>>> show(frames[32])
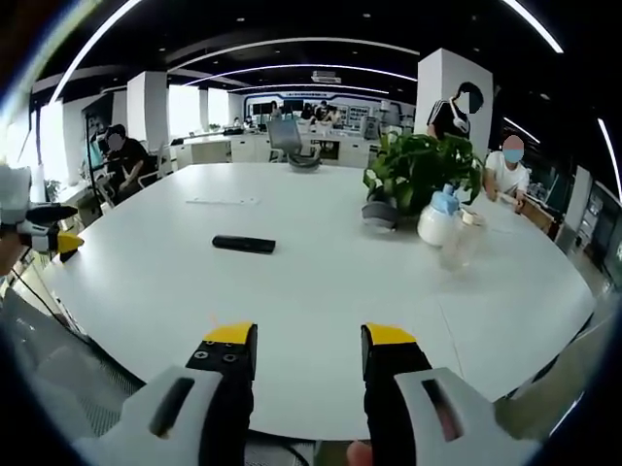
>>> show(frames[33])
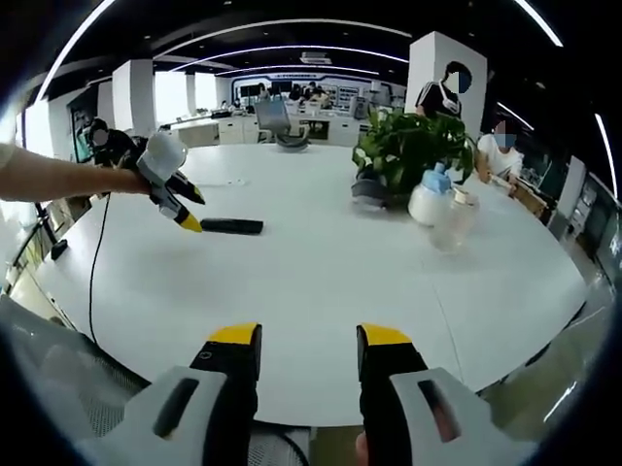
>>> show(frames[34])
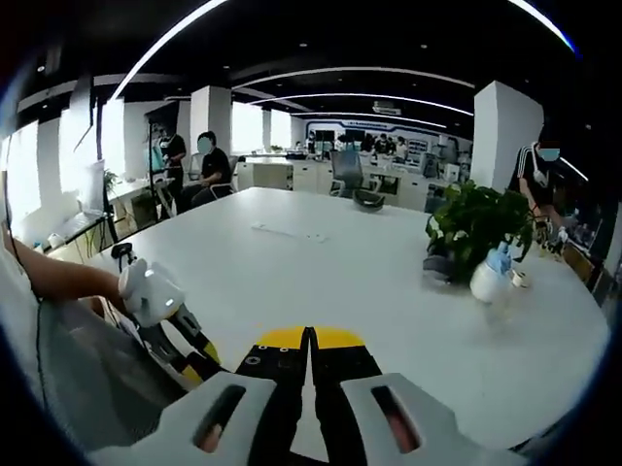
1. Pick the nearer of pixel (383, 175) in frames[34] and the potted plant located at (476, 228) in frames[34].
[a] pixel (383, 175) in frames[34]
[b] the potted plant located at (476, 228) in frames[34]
b
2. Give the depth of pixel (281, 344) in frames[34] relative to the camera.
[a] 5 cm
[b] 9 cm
b
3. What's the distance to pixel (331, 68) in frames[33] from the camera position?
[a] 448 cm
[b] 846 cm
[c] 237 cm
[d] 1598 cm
a
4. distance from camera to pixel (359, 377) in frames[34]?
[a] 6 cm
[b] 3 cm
a
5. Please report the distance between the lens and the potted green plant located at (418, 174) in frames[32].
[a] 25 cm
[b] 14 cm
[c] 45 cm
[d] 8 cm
c
